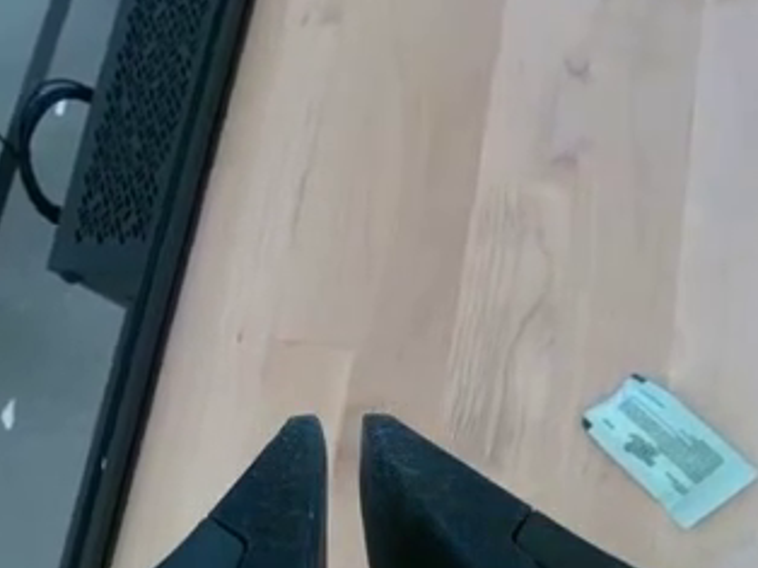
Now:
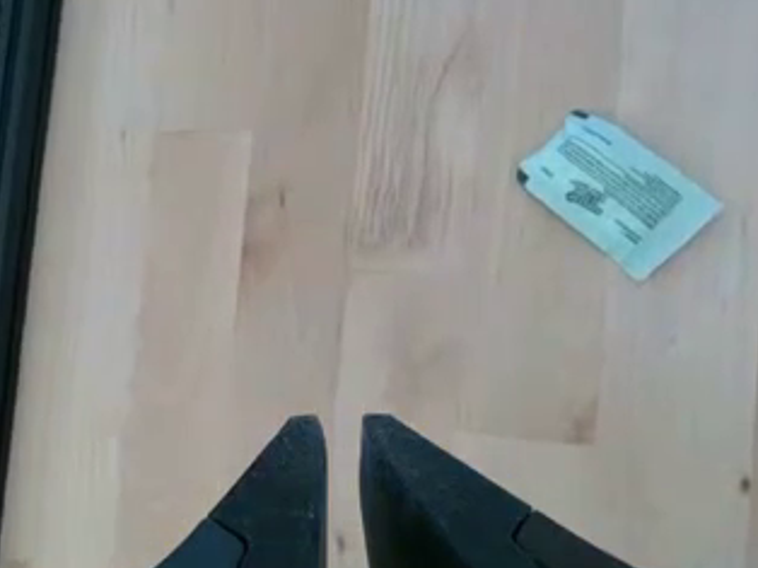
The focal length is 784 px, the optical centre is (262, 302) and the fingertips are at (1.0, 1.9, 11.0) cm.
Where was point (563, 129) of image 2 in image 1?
[623, 389]
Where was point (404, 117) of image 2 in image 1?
[487, 357]
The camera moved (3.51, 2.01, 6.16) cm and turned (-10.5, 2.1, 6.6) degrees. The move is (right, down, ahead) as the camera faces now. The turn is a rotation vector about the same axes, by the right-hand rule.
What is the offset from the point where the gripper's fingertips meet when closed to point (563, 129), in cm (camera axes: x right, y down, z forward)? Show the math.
Same point in image 1: (623, 389)
Lens distortion: small
With the camera's turn undone = (623, 389) rotated by (10.5, -2.1, -6.6) degrees = (588, 205)
Parallax in y = 205 - 129 = 76 px
Pixels from centre = 205 - 302 = -97 px
Depth = (focal length · move down - pixels from centre · move ahead) / parallax = (784 · 2.01 - (-97) · 6.16) / 76 = (1575.84 - (-597.52)) / 76 = 2173.36 / 76 = 28.6 cm
Right of the camera = (x - centre x) · depth / focal length = (563 - 262) · 28.6 / 784 = 11.0 cm
Down from the camera = (y - centre y) · depth / focal length = (129 - 302) · 28.6 / 784 = -6.3 cm
Offset = (right, down, depth) - fingertips = (11.0, -6.3, 28.6) - (1.0, 1.9, 11.0) = (10.0, -8.2, 17.6) cm
Between the fingers? no
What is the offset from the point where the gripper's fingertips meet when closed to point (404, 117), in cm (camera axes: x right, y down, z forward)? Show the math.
Same point in image 1: (487, 357)
Lens distortion: small
With the camera's turn undone = (487, 357) rotated by (10.5, -2.1, -6.6) degrees = (454, 189)
Parallax in y = 189 - 117 = 72 px
Pixels from centre = 189 - 302 = -113 px
Depth = (focal length · move down - pixels from centre · move ahead) / parallax = (784 · 2.01 - (-113) · 6.16) / 72 = (1575.84 - (-696.08)) / 72 = 2271.92 / 72 = 31.6 cm
Right of the camera = (x - centre x) · depth / focal length = (404 - 262) · 31.6 / 784 = 5.7 cm
Down from the camera = (y - centre y) · depth / focal length = (117 - 302) · 31.6 / 784 = -7.5 cm
Offset = (right, down, depth) - fingertips = (5.7, -7.5, 31.6) - (1.0, 1.9, 11.0) = (4.7, -9.4, 20.6) cm
Between the fingers? no
